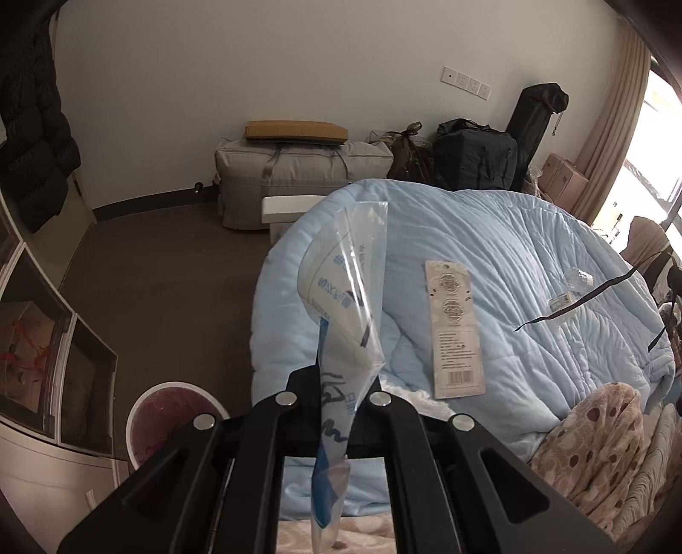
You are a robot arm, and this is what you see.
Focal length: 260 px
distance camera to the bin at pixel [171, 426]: 486 mm
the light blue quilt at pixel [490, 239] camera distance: 419 mm
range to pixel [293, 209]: 521 mm
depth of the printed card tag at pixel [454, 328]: 321 mm
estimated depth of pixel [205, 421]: 69 mm
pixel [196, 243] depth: 1040 mm
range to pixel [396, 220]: 449 mm
